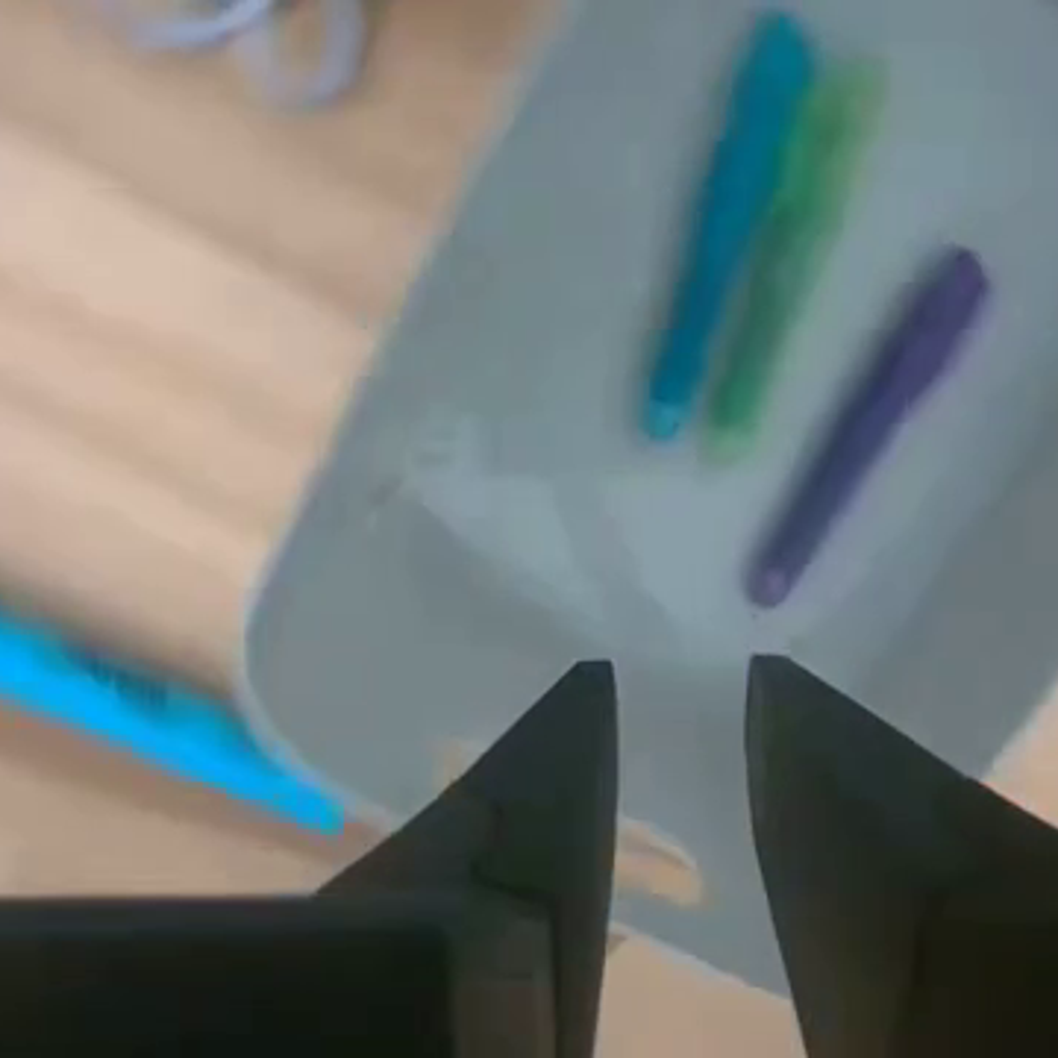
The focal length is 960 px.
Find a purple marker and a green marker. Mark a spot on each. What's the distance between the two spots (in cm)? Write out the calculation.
Purple marker: pixel (927, 336), depth: about 21.5 cm
Green marker: pixel (847, 92), depth: about 20.2 cm
Offset in the image plane: about 5.4 cm
Depth offset = 21.5 - 20.2 = 1.3 cm
Total distance = sqrt(offset in the image plane^2 + depth offset^2) = sqrt(5.4^2 + 1.3^2) = 5.6 cm
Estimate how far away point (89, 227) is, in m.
0.208
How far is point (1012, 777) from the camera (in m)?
0.252
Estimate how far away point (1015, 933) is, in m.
0.053
